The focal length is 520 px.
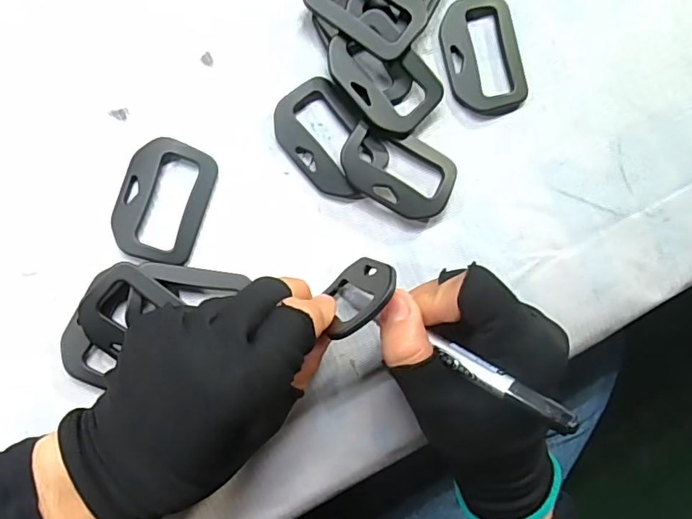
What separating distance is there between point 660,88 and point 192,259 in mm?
279

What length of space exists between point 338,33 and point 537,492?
24.8 cm

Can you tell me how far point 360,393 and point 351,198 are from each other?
0.339ft

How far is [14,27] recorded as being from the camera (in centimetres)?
26.0

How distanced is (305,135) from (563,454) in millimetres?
339

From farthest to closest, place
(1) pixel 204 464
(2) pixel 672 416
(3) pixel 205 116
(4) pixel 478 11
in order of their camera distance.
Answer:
(2) pixel 672 416 → (4) pixel 478 11 → (3) pixel 205 116 → (1) pixel 204 464

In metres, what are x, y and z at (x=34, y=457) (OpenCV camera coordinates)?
(-0.123, 0.078, 0.193)

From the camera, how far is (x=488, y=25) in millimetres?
305

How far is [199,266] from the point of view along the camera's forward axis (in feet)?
0.86

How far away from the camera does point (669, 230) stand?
12.41 inches

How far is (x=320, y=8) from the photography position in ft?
0.91

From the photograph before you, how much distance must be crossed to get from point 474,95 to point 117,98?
18.7 centimetres

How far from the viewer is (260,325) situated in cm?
19.3

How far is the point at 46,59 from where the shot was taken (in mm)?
261

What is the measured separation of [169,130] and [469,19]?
0.17 metres

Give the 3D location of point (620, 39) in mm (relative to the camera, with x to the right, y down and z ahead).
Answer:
(154, -123, 321)

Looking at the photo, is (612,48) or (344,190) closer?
(344,190)

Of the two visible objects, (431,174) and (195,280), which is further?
(431,174)

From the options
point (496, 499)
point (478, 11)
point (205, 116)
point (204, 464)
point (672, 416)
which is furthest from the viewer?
point (672, 416)

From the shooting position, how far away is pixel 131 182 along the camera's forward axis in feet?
0.85

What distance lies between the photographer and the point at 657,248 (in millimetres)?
314

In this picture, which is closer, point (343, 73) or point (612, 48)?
point (343, 73)

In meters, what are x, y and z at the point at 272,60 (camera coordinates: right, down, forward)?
(-0.039, -0.103, 0.283)
